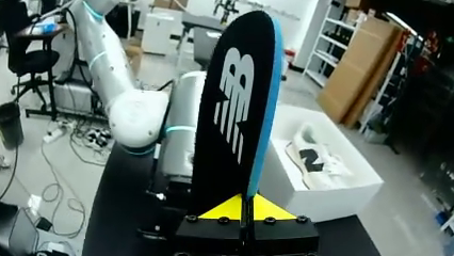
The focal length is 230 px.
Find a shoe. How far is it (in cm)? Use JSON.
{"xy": [324, 172], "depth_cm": 63.4}
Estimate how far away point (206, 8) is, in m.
3.873
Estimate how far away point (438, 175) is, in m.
2.638
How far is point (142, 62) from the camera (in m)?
3.135
